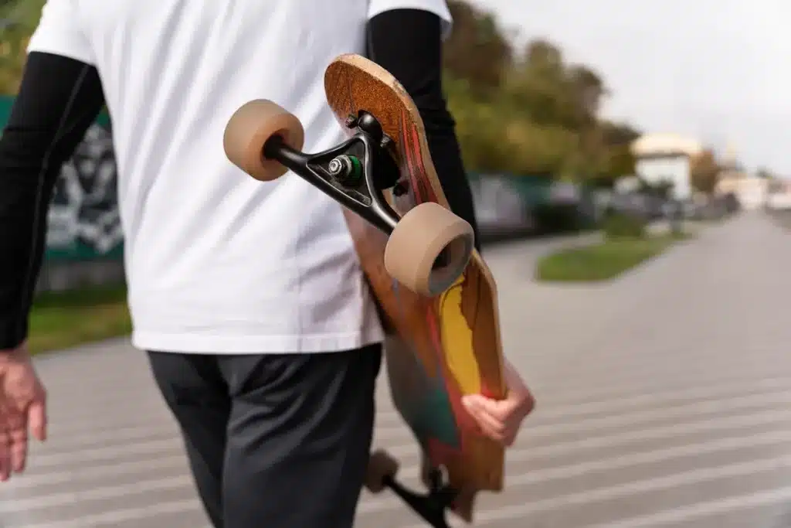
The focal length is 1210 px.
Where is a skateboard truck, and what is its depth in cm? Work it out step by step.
Location: (358, 190)
Edge pixels: (239, 109), (465, 264)
Size in pixels = sqrt((465 - 239)^2 + (264 - 109)^2) = 274 px
True size: about 23.2 cm
Distance = focal length * true size / size in pixels = 1210 * 23.2 / 274 = 102.5 cm
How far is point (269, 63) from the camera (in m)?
1.14
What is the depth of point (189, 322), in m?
1.18
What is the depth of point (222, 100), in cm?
116.3
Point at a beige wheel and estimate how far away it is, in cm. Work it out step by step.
Location: (427, 248)
Edge pixels: (403, 284), (453, 213)
Size in pixels = sqrt((453 - 403)^2 + (284 - 213)^2) = 87 px
True size: about 6.8 cm
Distance = focal length * true size / size in pixels = 1210 * 6.8 / 87 = 94.6 cm
